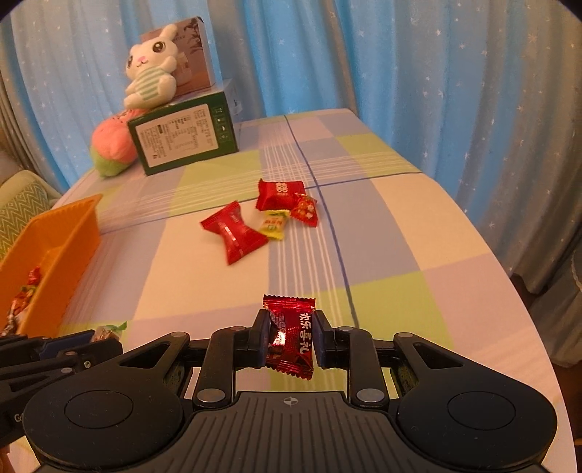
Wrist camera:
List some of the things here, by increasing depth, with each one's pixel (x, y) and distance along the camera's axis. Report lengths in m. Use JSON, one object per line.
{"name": "yellow candy packet", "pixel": [272, 227], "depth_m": 0.307}
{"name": "white rabbit plush toy", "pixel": [150, 63], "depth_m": 0.387}
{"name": "green box", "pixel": [200, 125], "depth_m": 0.455}
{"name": "pink and green plush", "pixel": [112, 150], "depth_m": 0.473}
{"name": "brown box", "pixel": [194, 71], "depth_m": 0.489}

